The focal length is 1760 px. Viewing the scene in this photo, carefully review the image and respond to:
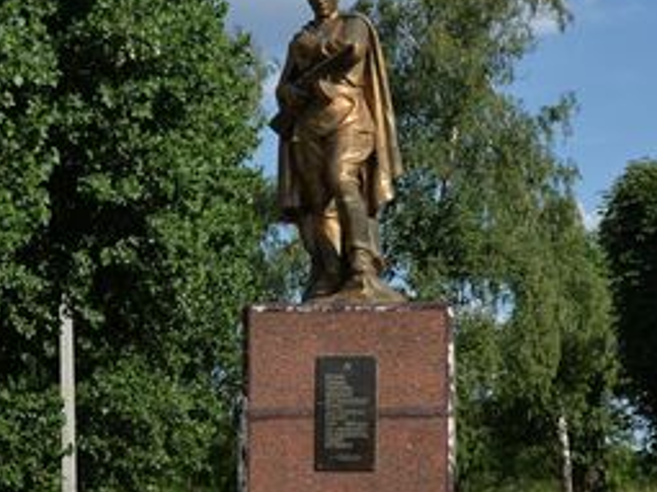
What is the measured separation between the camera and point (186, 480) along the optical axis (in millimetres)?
47943

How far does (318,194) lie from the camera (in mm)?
14370

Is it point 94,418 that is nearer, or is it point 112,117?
point 112,117

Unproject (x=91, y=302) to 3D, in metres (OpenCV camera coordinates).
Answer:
(-3.40, 0.81, 25.17)

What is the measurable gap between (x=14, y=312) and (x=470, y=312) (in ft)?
57.3

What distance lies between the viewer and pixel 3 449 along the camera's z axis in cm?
2512

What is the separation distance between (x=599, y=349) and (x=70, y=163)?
27821mm

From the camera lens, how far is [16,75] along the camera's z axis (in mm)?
20164

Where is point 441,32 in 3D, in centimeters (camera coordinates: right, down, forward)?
(250, -471, 3890)

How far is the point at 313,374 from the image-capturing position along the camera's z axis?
44.4ft

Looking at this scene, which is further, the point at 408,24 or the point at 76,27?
the point at 408,24

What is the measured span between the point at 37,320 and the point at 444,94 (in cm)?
1631

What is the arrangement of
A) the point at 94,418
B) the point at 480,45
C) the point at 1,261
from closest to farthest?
1. the point at 1,261
2. the point at 94,418
3. the point at 480,45

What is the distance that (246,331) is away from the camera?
45.0ft

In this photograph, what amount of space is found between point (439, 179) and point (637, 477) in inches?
1480

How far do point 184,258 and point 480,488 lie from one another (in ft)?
125

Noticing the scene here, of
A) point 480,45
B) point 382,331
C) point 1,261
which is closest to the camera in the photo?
point 382,331

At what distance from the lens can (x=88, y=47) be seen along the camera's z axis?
22.9m

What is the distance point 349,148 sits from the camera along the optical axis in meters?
14.3

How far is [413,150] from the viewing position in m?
38.5

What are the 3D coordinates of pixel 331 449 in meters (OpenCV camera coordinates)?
(0.02, 1.56, 13.40)

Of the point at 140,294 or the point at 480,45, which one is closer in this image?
the point at 140,294

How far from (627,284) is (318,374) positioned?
23.2 m
